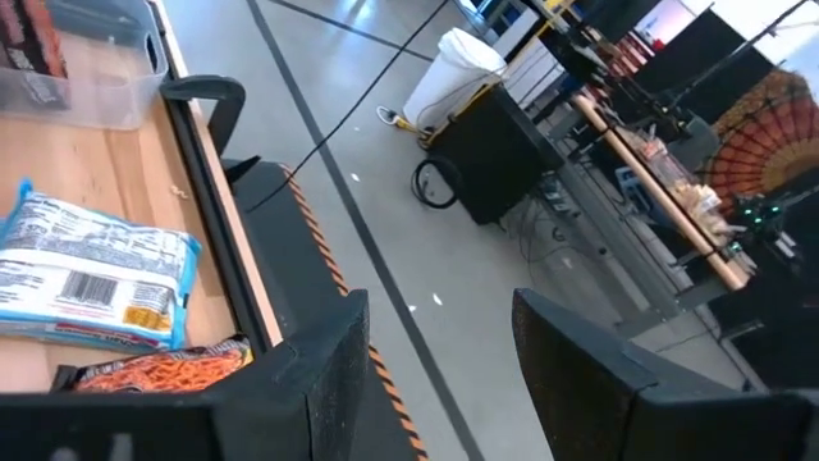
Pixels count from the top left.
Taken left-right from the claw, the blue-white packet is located 24.2cm to the left.
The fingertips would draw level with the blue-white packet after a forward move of 18.3cm.
